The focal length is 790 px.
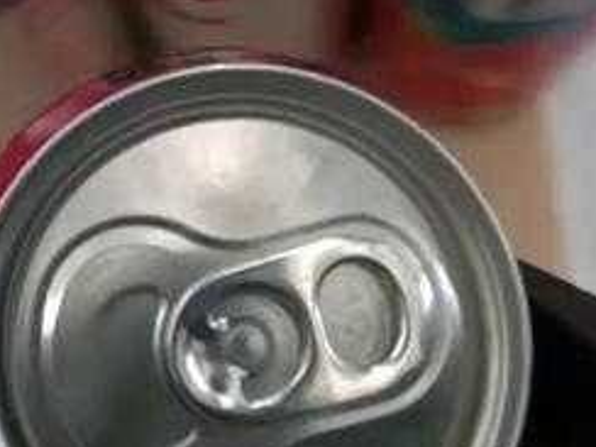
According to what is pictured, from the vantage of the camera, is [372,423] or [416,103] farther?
[416,103]

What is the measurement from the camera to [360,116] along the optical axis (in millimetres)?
83

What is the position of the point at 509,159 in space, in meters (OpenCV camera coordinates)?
(0.062, -0.020, 0.255)

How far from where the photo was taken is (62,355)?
75 mm

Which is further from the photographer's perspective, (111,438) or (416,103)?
(416,103)

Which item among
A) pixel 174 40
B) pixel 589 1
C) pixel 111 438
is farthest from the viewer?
pixel 174 40

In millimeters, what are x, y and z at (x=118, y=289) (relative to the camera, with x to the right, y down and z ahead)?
(-18, 6, 77)

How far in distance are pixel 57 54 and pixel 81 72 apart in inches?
0.63

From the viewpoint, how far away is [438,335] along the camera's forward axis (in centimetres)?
8.2

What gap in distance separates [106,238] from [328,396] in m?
0.026

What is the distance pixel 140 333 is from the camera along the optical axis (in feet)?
0.252

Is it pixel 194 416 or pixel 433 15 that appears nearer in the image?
pixel 194 416

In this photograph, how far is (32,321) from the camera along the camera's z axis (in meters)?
0.075

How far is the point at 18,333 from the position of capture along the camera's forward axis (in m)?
0.075

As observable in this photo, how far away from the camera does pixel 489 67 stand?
8.21 inches

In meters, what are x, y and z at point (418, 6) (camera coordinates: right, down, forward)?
(0.027, -0.051, 0.191)

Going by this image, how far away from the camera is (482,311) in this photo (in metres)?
0.083

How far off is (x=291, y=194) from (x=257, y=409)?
0.068 feet

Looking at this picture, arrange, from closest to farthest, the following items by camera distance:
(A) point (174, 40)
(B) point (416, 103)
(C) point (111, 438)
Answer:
(C) point (111, 438) → (A) point (174, 40) → (B) point (416, 103)

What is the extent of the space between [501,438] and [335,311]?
19 mm

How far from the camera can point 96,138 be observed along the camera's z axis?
79 mm

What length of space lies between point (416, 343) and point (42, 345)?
0.036m
